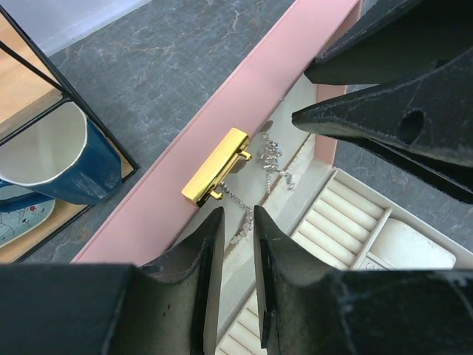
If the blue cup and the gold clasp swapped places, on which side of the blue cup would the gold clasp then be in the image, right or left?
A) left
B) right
A
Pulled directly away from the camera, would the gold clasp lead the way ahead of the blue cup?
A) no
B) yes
A
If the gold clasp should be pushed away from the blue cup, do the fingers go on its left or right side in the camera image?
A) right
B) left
B
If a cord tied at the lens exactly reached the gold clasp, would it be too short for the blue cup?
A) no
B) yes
B
